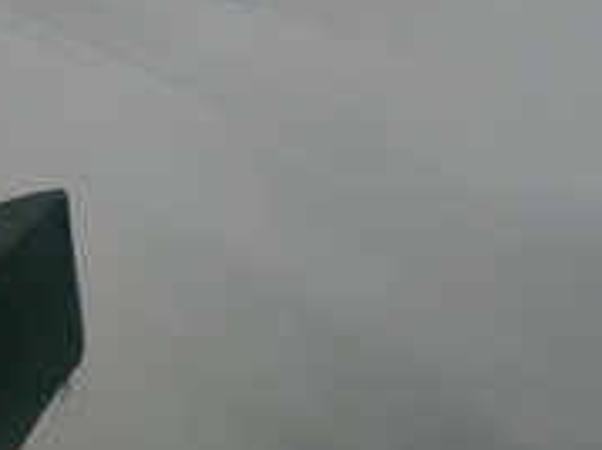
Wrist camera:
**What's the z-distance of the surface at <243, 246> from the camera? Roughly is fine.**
0.16 meters

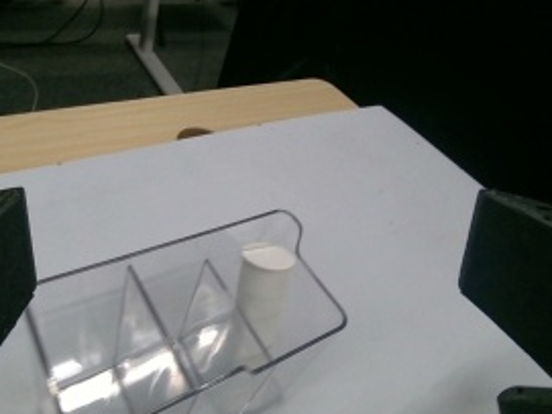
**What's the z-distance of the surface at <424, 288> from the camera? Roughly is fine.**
0.37 meters

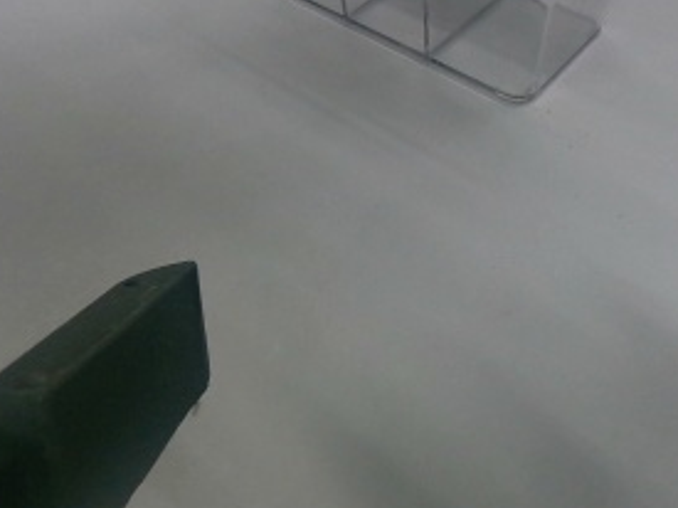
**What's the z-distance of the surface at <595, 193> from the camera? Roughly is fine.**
0.16 meters

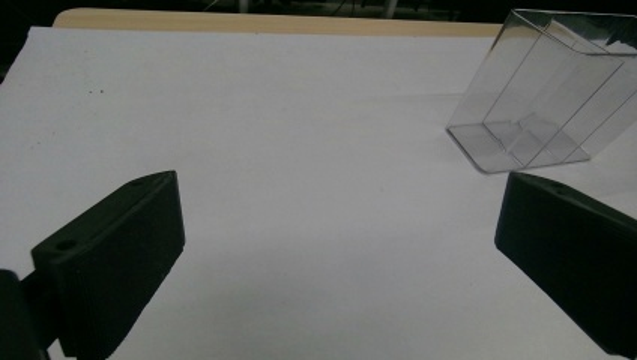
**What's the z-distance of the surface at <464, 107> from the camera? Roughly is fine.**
0.26 meters

